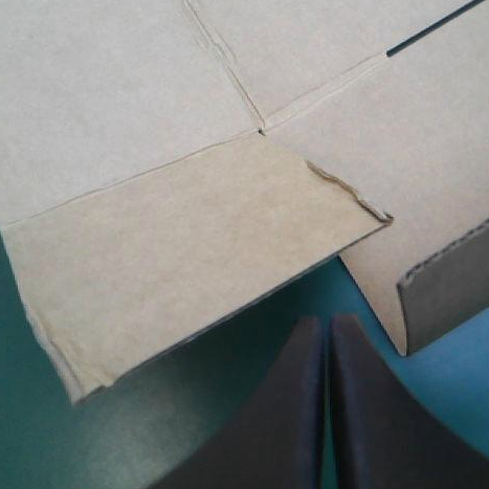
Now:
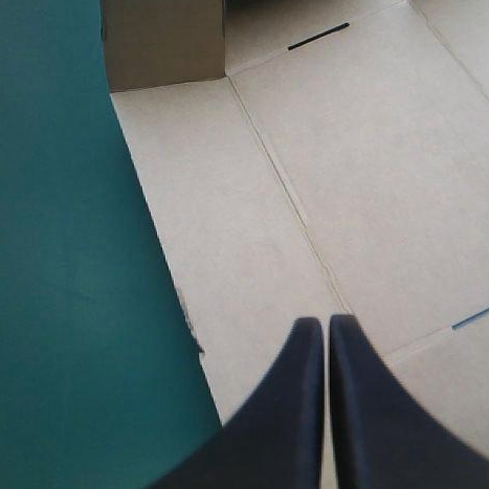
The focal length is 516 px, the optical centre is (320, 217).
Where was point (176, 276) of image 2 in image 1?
out of view
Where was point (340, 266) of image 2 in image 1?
out of view
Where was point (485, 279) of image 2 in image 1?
out of view
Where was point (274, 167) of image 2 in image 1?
out of view
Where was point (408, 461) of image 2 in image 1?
on the gripper
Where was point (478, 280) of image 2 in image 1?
out of view
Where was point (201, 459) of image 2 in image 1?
on the gripper
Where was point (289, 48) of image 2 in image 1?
out of view
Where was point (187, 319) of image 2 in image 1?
out of view
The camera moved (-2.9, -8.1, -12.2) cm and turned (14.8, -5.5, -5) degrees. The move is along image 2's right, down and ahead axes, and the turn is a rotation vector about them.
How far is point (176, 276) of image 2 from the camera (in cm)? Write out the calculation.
In image 1: out of view, so can't triangulate
Estimated depth ≈ 37.2 cm
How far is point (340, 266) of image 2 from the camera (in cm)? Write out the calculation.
In image 1: out of view, so can't triangulate
Estimated depth ≈ 37.5 cm
